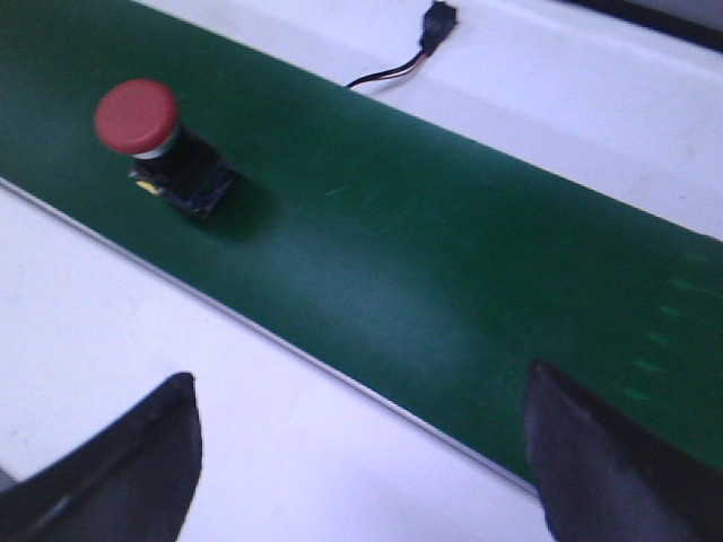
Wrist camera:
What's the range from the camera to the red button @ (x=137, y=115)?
Roughly 24.7 cm.
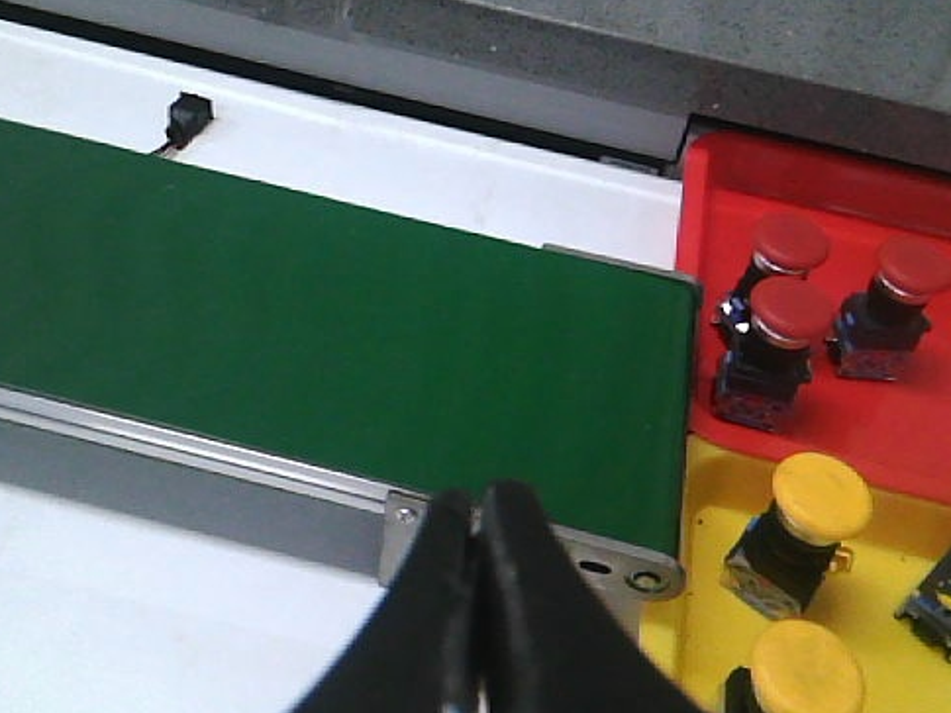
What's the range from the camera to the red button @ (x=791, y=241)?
Roughly 47.2 cm.
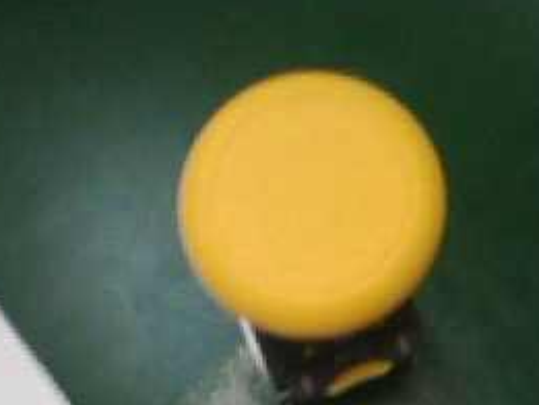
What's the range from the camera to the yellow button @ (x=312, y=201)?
Roughly 13.4 cm.
